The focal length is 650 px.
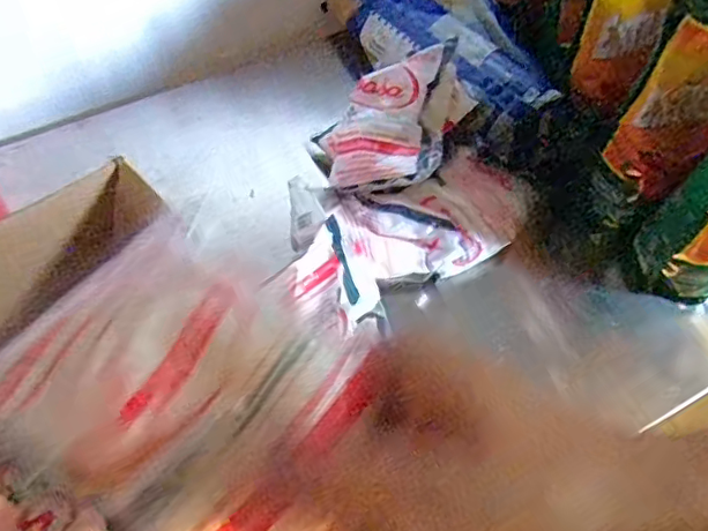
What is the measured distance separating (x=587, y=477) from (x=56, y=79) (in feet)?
2.339

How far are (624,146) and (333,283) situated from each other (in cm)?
25.8

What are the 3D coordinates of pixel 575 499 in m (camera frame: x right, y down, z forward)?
(0.251, 0.264, 0.733)

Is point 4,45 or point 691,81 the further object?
point 4,45

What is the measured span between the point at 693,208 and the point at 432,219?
203 mm

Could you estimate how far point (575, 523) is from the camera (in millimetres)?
736

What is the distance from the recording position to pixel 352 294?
496 mm

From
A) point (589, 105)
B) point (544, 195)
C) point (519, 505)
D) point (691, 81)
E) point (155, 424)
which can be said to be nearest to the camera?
point (155, 424)

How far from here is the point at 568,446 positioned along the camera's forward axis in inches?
28.96

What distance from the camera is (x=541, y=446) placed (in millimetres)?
748

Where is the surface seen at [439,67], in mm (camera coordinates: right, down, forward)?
(71, -164, 539)

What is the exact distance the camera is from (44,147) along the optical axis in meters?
0.648

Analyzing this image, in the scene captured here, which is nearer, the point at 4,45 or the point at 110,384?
the point at 110,384

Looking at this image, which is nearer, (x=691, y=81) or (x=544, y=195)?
(x=691, y=81)

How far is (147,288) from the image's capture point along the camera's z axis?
0.709 feet

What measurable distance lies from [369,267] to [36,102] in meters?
0.392

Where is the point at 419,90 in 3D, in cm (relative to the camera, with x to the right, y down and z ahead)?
(5.5, -14.5, 53.7)

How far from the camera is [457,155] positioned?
0.564 m

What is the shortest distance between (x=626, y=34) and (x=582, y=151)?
10.3 centimetres

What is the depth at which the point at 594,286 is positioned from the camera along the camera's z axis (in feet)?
2.090

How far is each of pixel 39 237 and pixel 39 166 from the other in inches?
12.54

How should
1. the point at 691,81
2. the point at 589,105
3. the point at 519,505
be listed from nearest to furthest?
the point at 691,81 → the point at 589,105 → the point at 519,505

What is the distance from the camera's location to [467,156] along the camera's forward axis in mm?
563
